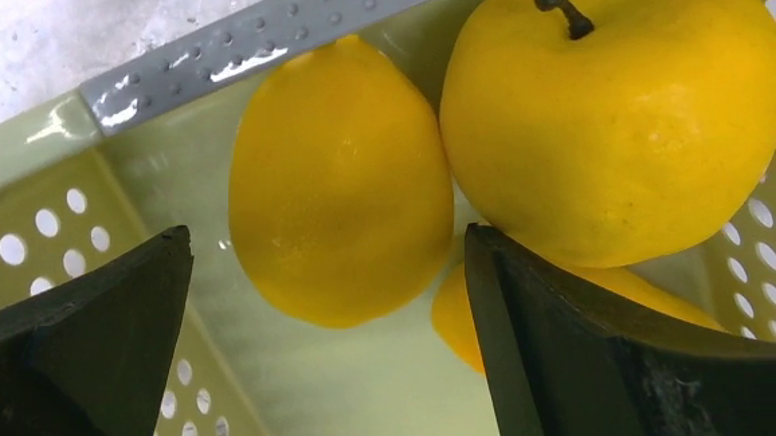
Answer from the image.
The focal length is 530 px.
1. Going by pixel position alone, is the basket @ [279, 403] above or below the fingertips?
Below.
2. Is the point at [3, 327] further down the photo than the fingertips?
Yes.
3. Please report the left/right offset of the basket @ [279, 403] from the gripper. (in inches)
1.0 in left.
